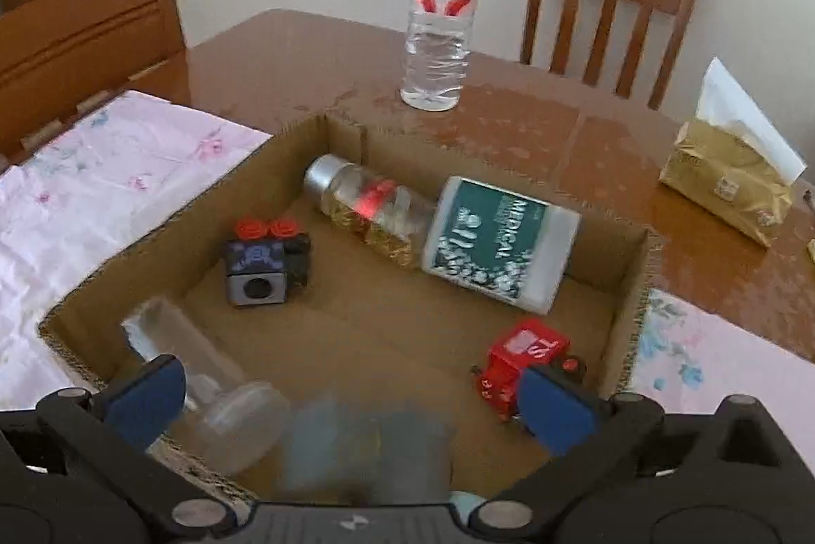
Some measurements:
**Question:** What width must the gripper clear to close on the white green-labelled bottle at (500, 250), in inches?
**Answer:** 3.3 inches

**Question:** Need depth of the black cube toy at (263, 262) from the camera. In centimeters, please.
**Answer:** 29.2 centimeters

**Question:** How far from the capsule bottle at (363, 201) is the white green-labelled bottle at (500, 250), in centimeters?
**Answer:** 9.0 centimeters

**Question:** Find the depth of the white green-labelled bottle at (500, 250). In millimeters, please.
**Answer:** 289 millimeters

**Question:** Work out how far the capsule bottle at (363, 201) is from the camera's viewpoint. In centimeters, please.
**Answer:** 32.2 centimeters

